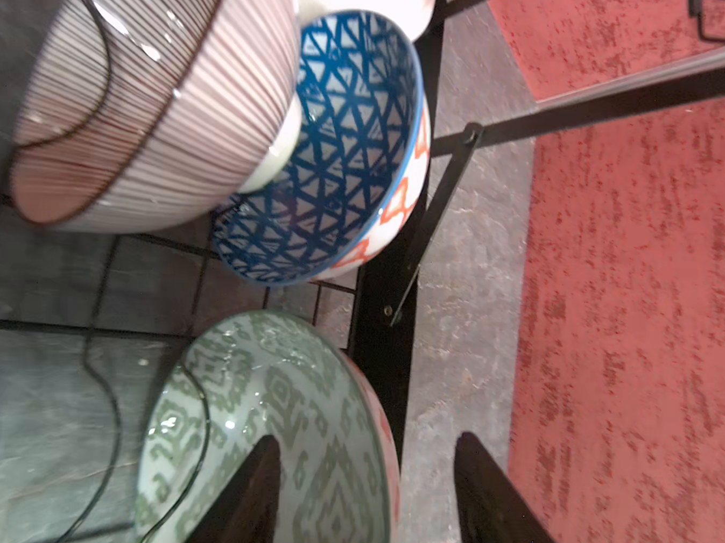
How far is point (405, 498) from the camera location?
0.323 m

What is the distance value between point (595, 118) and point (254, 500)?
0.192m

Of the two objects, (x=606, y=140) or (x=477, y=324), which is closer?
(x=477, y=324)

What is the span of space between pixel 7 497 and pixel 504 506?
6.77 inches

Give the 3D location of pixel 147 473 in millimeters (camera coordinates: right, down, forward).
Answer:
(-92, 80, 159)

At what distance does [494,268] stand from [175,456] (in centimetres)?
40.8

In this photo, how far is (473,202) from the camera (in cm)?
43.0

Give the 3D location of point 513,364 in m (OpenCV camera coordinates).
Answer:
(0.210, 0.120, 0.511)

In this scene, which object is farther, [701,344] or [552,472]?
[552,472]

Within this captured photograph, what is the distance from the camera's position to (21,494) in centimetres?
13.8

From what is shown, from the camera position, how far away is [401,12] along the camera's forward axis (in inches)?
7.58

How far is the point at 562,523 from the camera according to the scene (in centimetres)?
49.0

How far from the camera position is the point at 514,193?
20.68 inches

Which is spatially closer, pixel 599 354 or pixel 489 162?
pixel 489 162

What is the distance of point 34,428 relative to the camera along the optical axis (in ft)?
0.462

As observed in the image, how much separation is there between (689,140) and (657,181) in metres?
0.068

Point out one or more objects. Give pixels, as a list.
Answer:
- blue-patterned bowl (340, 158)
- green-patterned bowl (268, 427)
- red-striped bowl (155, 98)

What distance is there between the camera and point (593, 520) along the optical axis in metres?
0.469
